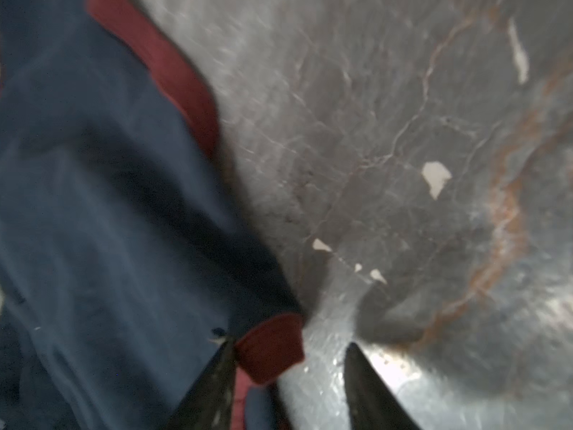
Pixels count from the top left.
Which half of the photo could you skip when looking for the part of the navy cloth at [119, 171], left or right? right
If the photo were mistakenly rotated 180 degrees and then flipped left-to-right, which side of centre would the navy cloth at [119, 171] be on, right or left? left
